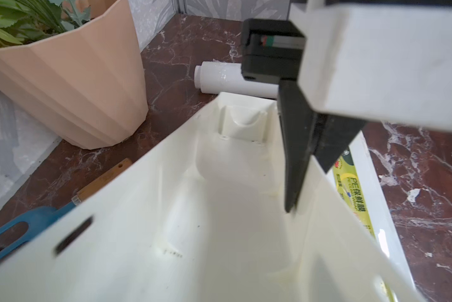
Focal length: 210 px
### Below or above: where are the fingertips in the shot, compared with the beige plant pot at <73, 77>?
Below

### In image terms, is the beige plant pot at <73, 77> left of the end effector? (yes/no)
Yes

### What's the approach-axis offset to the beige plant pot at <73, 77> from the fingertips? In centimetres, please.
18.6 centimetres

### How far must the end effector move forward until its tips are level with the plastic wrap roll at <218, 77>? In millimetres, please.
336 millimetres

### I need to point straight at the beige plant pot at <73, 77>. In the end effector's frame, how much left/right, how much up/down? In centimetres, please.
16.2 centimetres left / 4.5 centimetres up

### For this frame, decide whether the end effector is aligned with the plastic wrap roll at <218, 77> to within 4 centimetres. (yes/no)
Yes

